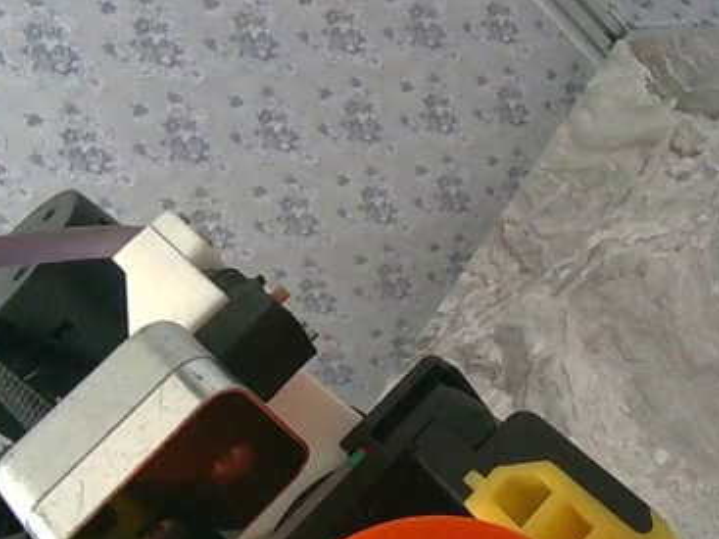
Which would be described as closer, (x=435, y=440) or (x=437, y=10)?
(x=435, y=440)

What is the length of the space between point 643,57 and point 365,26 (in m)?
0.28

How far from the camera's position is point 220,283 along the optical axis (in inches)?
6.20

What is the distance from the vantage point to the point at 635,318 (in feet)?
1.84

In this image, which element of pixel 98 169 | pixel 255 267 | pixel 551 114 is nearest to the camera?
pixel 98 169

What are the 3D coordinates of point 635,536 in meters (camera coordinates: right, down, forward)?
(0.054, 0.052, 0.142)

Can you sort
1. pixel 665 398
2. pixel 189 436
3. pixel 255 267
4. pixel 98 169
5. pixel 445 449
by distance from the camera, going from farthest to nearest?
pixel 255 267
pixel 98 169
pixel 665 398
pixel 445 449
pixel 189 436

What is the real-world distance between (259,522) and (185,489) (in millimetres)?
49

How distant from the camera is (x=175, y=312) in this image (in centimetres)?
15.4

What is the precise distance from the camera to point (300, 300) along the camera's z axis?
0.82 meters

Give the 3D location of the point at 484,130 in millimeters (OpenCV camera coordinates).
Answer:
(138, -151, 845)

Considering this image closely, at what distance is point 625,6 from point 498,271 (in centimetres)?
31.0

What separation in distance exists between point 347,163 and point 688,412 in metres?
0.45

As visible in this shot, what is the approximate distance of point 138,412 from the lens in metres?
0.13

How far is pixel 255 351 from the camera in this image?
150mm

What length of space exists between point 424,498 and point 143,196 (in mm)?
622

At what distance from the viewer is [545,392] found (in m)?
0.60

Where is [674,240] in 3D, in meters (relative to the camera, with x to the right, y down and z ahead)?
(0.243, -0.023, 0.572)

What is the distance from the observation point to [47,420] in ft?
0.45

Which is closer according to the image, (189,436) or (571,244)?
(189,436)

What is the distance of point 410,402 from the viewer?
0.19m

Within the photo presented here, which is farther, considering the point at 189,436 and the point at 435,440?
the point at 435,440

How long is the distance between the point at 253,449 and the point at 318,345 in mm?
696
